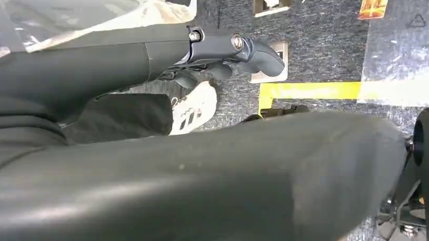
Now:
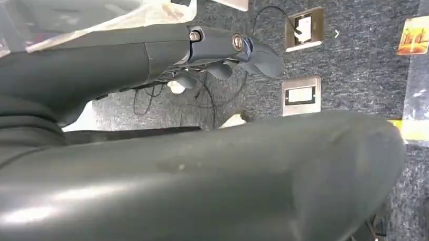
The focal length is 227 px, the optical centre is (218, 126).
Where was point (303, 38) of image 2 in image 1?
[271, 3]
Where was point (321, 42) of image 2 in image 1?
[289, 7]
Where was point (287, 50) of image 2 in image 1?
[255, 15]
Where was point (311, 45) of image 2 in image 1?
[279, 10]
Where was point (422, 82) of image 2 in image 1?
[379, 45]
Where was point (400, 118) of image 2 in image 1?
[359, 80]
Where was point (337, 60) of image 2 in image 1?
[303, 26]
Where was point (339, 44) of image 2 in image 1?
[306, 9]
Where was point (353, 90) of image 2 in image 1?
[318, 54]
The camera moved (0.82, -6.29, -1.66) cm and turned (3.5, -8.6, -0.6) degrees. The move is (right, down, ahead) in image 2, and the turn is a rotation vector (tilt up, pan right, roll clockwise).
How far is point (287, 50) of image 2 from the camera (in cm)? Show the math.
Same point in image 1: (255, 15)
Lens distortion: small
Without the rotation = (255, 15) rotated by (-3.5, 8.6, 0.6) degrees = (291, 29)
Disparity in y = 29 - 50 = -21 px
Pixels from centre = 29 - 126 = -97 px
Depth = (focal length · move down - pixels from centre · move ahead) / disparity = (227 · (-6.29) - (-97) · (-1.66)) / (-21) = (-1427.83 - 161.02) / (-21) = -1588.85 / (-21) = 75.7 cm
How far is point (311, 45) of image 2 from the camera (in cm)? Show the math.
Same point in image 1: (279, 10)
Lens distortion: small
Without the rotation = (279, 10) rotated by (-3.5, 8.6, 0.6) degrees = (316, 22)
Disparity in y = 22 - 45 = -23 px
Pixels from centre = 22 - 126 = -104 px
Depth = (focal length · move down - pixels from centre · move ahead) / disparity = (227 · (-6.29) - (-104) · (-1.66)) / (-23) = (-1427.83 - 172.64) / (-23) = -1600.47 / (-23) = 69.6 cm
